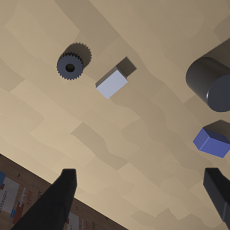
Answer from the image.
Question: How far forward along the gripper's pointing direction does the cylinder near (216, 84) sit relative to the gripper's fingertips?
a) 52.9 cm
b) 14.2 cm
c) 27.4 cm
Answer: b)

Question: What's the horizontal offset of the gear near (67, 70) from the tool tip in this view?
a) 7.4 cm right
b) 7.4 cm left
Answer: b)

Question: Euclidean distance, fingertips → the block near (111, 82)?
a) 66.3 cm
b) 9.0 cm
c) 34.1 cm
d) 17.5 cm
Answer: d)

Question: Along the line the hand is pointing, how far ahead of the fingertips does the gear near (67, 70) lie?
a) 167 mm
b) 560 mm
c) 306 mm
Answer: a)

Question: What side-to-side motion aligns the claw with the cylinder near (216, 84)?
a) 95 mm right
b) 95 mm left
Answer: a)

